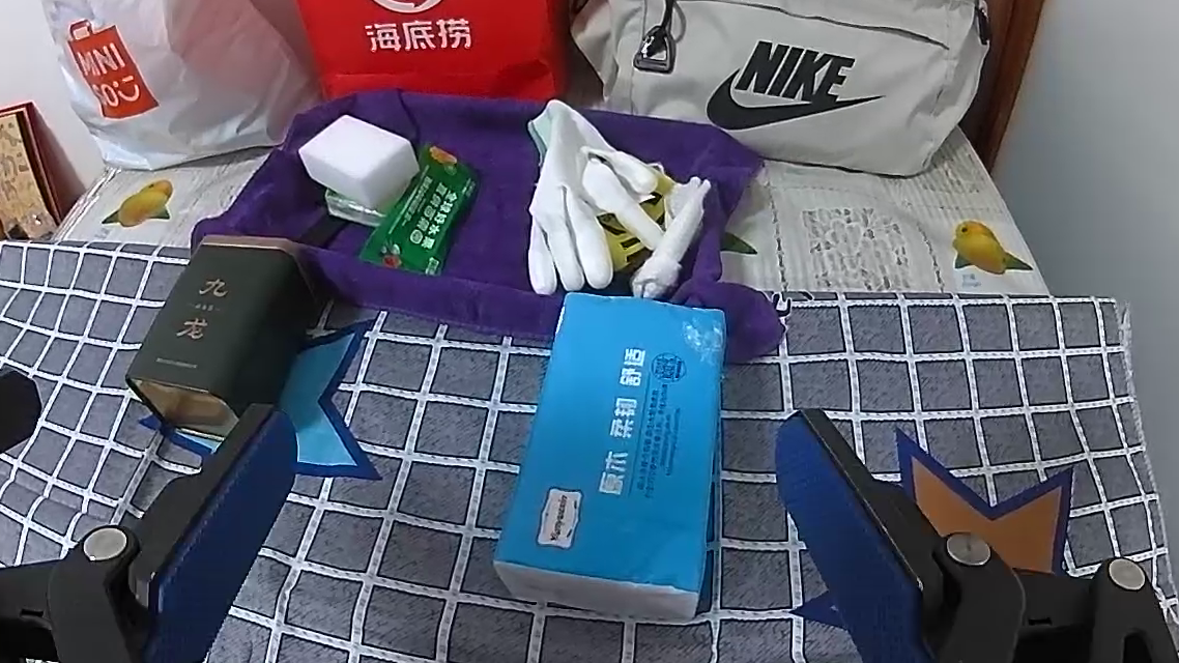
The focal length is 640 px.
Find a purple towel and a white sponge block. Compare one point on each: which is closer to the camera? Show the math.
Purple towel: at (480, 291), depth ≈ 37.4 cm
White sponge block: at (370, 165), depth ≈ 42.7 cm
Compare the depths: 37.4 < 42.7
Answer: purple towel
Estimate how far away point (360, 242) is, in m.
0.460
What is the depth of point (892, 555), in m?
0.068
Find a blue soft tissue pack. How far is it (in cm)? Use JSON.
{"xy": [612, 501], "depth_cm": 25.2}
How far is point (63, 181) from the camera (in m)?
0.808
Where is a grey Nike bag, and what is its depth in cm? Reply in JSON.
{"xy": [836, 53], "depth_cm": 44.8}
